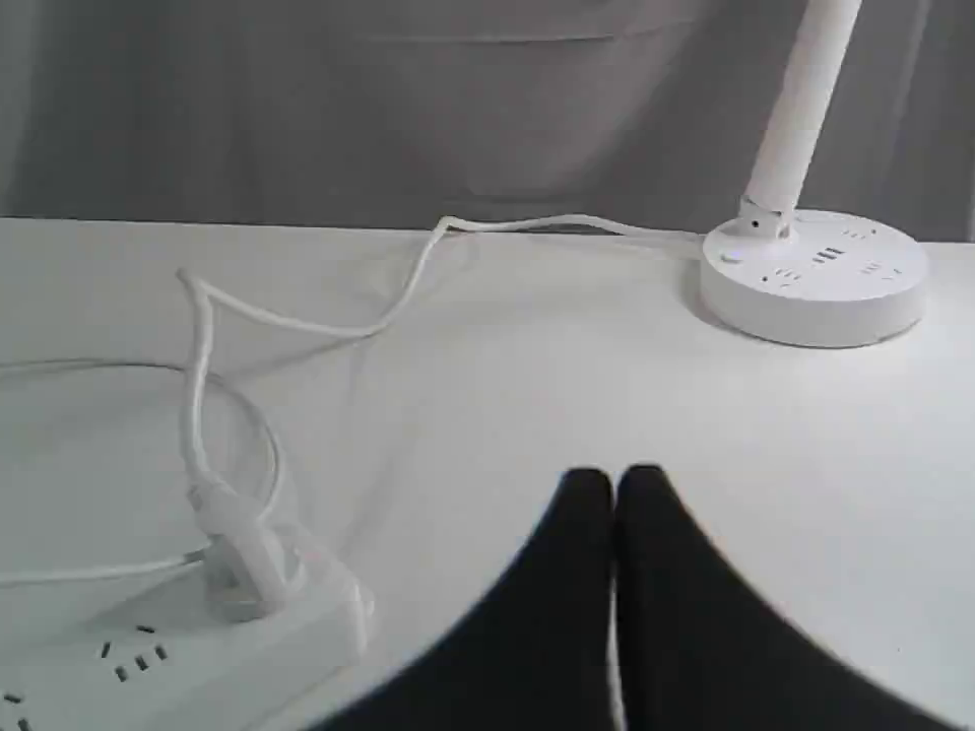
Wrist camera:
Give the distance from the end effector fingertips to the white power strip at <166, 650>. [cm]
25.4

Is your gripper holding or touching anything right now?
No, my fingers look closed together with nothing visible between them.

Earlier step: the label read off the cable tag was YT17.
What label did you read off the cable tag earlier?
The label I read off the cable tag was YT17.

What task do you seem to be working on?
It looks like a task involving the plug and power sockets on the table, but one picture doesn't show exactly what.

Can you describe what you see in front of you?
I see a white tabletop against a grey backdrop, with a white block of power sockets at the lower left, a plug and white cables, a round white base with socket-like slots and an upright white pole at the upper right, and my dark gripper fingers in the foreground.

